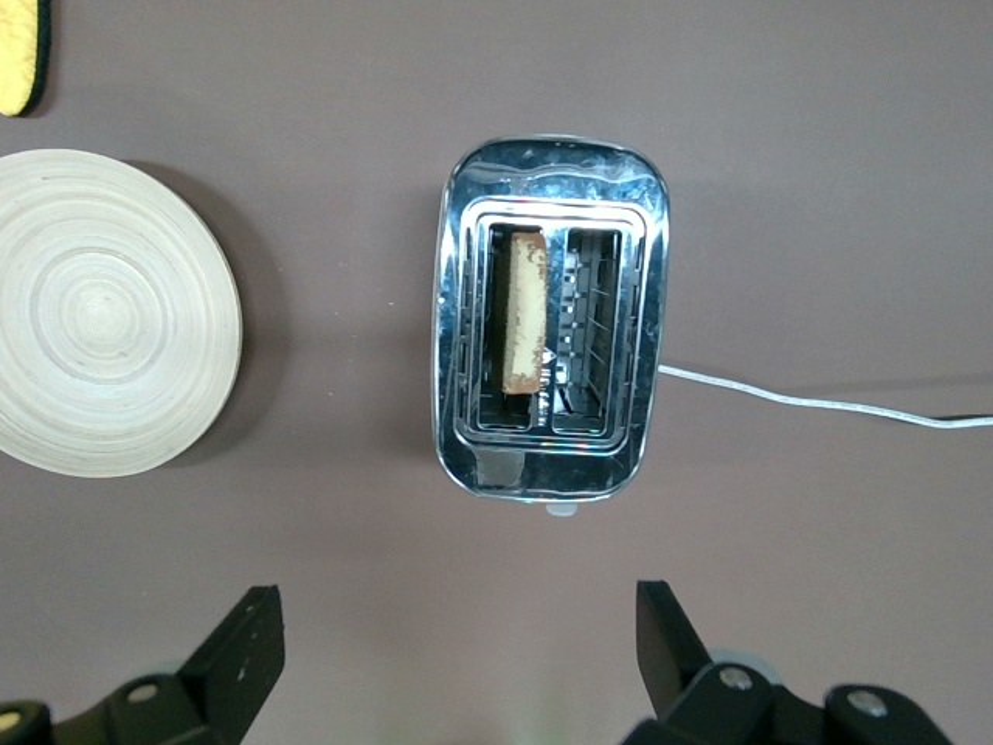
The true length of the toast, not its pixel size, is 0.101 meters.
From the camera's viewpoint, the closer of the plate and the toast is the toast.
